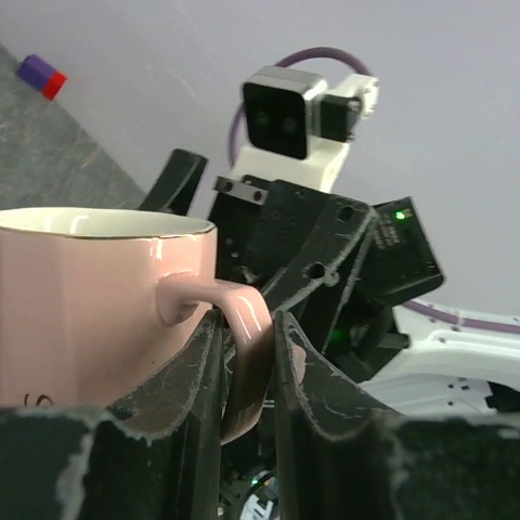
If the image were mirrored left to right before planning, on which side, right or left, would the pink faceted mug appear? right
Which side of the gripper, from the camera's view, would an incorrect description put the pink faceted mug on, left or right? right
